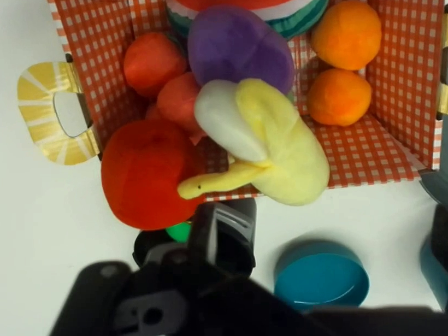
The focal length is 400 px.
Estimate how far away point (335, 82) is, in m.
0.343
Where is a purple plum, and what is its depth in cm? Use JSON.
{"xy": [237, 49], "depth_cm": 26.0}
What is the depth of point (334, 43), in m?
0.326
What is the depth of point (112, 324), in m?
0.090
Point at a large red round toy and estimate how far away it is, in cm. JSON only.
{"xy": [145, 176], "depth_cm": 26.5}
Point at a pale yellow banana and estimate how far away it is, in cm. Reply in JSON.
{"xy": [294, 160], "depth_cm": 26.0}
